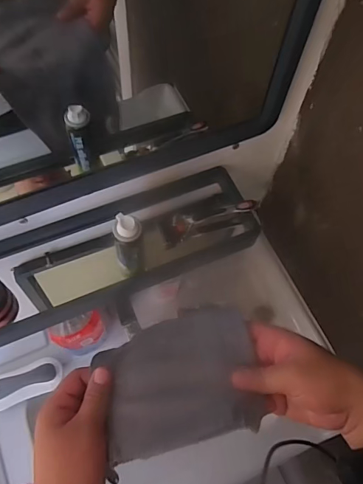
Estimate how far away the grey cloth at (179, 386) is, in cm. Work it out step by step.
Opposite edges: (108, 439), (266, 399)
Real size ≈ 15.6 cm
Apparent size = √((266 − 108)² + (439 − 399)²) = 163 px
Focal length ≈ 410 px
Depth = focal length × real size ÷ apparent size = 410 × 15.6 ÷ 163 = 39.2 cm
